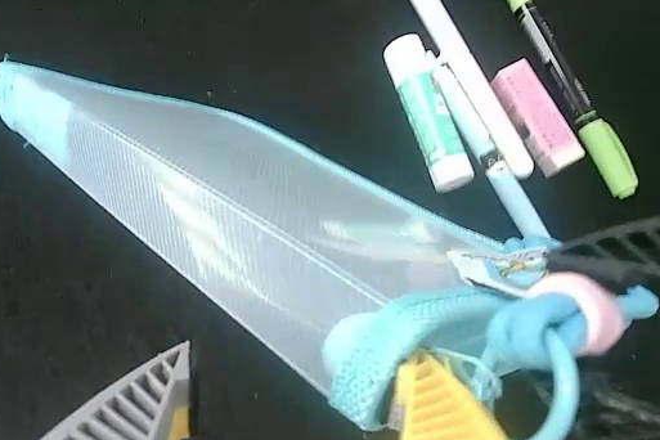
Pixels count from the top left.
<question>If each half of the frame held a separate inventory, which half's inventory, right or left, would be missing the pink eraser?</question>
<answer>left</answer>
<question>Should a planner that only sees the right half of the picture be able to grasp the pink eraser?</question>
<answer>yes</answer>
